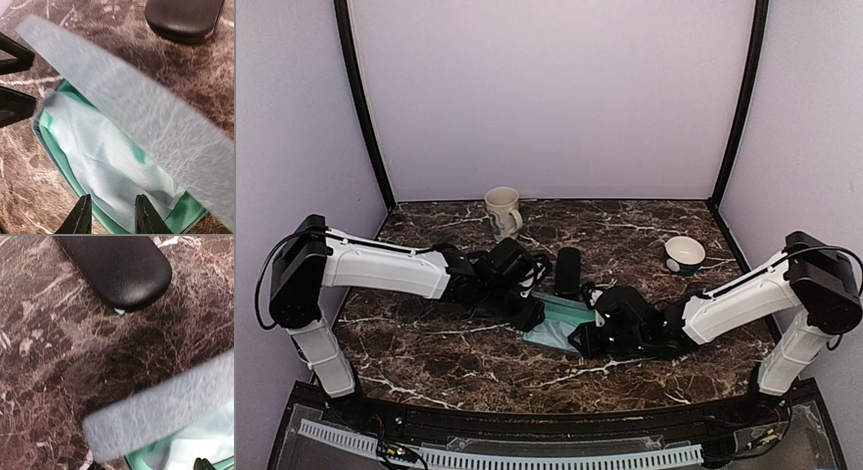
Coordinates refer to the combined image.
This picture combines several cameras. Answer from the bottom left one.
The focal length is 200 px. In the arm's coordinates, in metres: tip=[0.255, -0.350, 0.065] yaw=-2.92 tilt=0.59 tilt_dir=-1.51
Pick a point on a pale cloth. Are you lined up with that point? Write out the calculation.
Pale cloth: at (226, 427)
Going straight down, the gripper lands at: (144, 452)
Offset right in the image ~ 0.060 m
Offset up in the image ~ 0.013 m
Image right, in the arm's axes = (cos(yaw), sin(yaw)) = (cos(-2.92), sin(-2.92)) = (-0.976, -0.220)
Image up, in the arm's axes = (-sin(yaw), cos(yaw)) = (0.220, -0.976)
Move = offset right * image right + offset up * image up = 0.060 * (-0.976, -0.220) + 0.013 * (0.220, -0.976) = (-0.056, -0.026) m
Goal = tip + move = (0.255, -0.350) + (-0.056, -0.026) = (0.199, -0.376) m
Distance to move = sqrt((-0.056)**2 + (-0.026)**2) = 0.062 m
Lined up (within 0.02 m)? 0.062 >= 0.02, so no
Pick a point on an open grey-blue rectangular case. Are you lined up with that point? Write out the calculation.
Open grey-blue rectangular case: at (197, 398)
Going straight down, the gripper lands at: (144, 452)
Offset right in the image ~ 0.012 m
Offset up in the image ~ 0.037 m
Image right, in the arm's axes = (cos(yaw), sin(yaw)) = (cos(-2.92), sin(-2.92)) = (-0.976, -0.220)
Image up, in the arm's axes = (-sin(yaw), cos(yaw)) = (0.220, -0.976)
Move = offset right * image right + offset up * image up = 0.012 * (-0.976, -0.220) + 0.037 * (0.220, -0.976) = (-0.004, -0.039) m
Goal = tip + move = (0.255, -0.350) + (-0.004, -0.039) = (0.251, -0.389) m
Distance to move = sqrt((-0.004)**2 + (-0.039)**2) = 0.039 m
Lined up (within 0.02 m)? 0.039 >= 0.02, so no
